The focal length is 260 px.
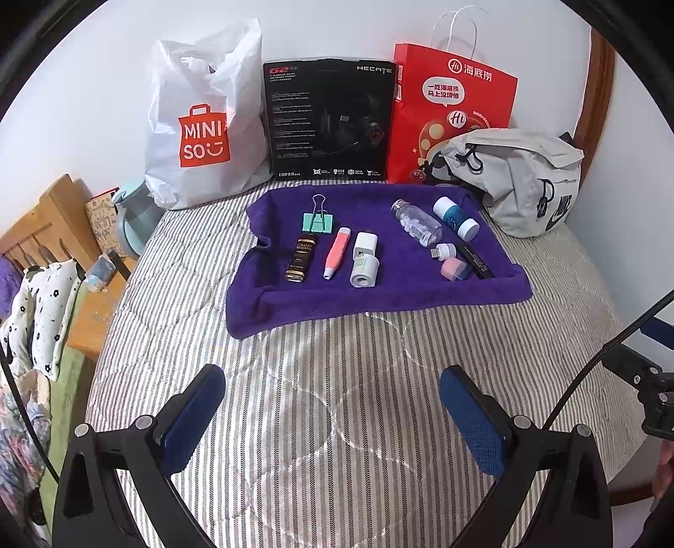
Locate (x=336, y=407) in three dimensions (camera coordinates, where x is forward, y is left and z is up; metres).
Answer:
(0.225, -0.003, -0.107)

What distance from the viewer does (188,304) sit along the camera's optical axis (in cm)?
29.6

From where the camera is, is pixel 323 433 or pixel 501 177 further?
pixel 501 177

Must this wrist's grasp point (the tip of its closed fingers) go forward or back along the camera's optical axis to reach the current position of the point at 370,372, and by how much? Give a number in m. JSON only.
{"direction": "forward", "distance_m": 0.116}

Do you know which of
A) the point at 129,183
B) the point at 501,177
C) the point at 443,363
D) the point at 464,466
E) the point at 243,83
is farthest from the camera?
the point at 129,183

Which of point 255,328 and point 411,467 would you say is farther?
point 255,328

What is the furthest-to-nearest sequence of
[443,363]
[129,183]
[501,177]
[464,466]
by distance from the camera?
1. [129,183]
2. [501,177]
3. [443,363]
4. [464,466]

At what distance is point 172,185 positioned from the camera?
1.199 feet

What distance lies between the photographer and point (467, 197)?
37.9cm

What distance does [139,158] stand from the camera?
420 mm

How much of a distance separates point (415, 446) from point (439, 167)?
440 millimetres

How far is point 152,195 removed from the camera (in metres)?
0.392

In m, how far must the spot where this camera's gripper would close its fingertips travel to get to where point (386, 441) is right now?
0.133

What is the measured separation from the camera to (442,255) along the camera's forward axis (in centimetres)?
31.6

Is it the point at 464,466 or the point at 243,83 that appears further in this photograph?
the point at 243,83

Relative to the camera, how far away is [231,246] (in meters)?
0.356

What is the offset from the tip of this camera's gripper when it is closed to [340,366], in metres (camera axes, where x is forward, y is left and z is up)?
(0.120, -0.008, -0.039)

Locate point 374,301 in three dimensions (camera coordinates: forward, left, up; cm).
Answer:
(27.1, -4.4, -1.0)

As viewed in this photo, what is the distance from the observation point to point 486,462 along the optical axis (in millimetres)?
61

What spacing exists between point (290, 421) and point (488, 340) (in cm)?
23.7

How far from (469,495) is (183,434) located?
0.248 metres

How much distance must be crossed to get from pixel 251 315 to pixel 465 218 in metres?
0.324

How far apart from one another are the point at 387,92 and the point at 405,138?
3.54 inches

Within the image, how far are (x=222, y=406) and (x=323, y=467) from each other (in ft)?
0.372

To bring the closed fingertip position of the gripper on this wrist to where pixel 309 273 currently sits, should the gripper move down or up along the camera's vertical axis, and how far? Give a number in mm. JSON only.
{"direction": "up", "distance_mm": 58}

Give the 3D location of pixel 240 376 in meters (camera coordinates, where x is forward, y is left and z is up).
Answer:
(0.243, 0.094, -0.085)

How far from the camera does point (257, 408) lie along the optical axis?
224mm
